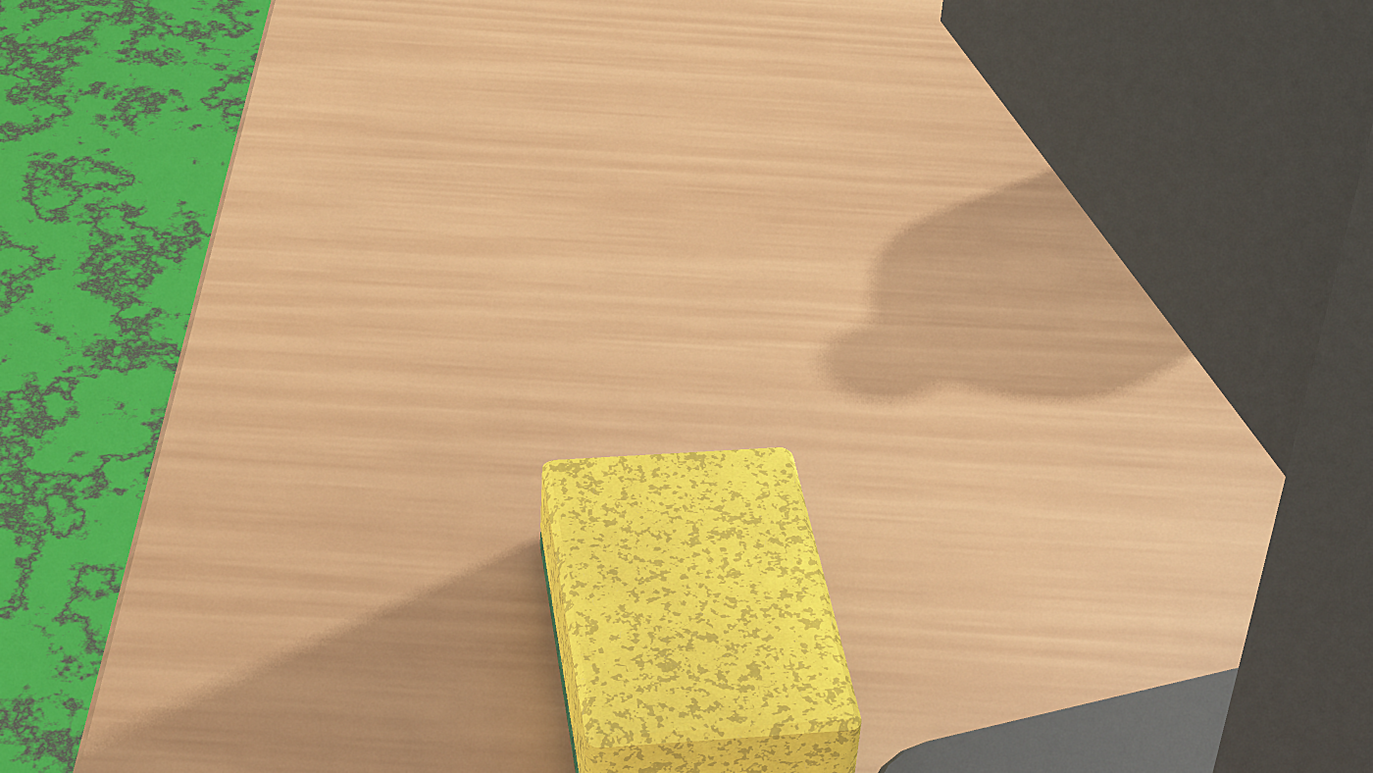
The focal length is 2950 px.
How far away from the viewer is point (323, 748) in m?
0.772

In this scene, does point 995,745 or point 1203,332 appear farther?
point 995,745

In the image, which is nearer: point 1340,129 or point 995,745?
point 1340,129

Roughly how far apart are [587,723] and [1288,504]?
0.659 feet

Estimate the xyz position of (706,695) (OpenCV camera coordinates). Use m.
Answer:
(0.005, 0.079, 0.750)

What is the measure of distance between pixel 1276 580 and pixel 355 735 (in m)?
0.261

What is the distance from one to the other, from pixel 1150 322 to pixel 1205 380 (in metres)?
0.031

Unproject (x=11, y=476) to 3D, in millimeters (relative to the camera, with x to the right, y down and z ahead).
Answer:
(-483, 64, 2109)

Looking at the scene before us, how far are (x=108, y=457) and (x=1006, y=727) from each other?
1443 millimetres

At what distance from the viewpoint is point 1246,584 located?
0.839 metres

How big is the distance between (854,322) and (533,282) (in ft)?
0.334

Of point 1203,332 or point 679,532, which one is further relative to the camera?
point 679,532

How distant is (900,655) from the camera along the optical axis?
80.9cm

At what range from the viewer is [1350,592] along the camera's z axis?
607 mm

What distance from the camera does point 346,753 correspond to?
30.35 inches

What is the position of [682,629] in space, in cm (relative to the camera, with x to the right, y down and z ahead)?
(-0.1, 6.3, 76.8)

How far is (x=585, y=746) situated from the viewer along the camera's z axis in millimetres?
740

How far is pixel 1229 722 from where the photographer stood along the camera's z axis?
670 mm

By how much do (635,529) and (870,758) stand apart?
0.288 feet

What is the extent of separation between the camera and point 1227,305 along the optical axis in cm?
69.1

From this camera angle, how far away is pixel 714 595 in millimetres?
778

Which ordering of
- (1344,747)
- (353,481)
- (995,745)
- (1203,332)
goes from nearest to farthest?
1. (1344,747)
2. (1203,332)
3. (995,745)
4. (353,481)

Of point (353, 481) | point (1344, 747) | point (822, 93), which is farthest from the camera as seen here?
point (822, 93)
